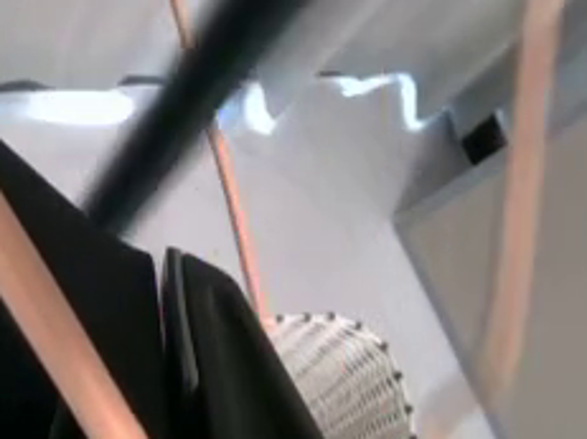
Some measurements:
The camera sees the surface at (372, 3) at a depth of 1.34 metres.
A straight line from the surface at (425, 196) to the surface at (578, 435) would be 0.51 metres long.
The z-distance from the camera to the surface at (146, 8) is 1.23 metres.
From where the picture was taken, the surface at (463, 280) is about 1.52 metres away.
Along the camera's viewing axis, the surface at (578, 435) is 1.41 metres out.
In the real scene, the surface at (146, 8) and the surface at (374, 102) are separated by 0.61 metres, point to point.
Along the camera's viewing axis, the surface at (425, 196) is 1.68 metres out.
